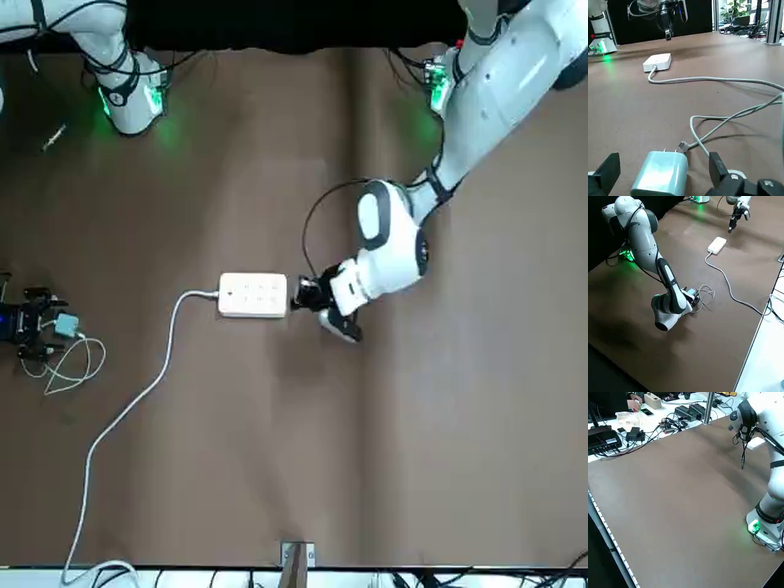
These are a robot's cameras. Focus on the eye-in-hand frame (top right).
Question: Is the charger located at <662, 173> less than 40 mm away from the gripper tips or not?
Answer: Yes.

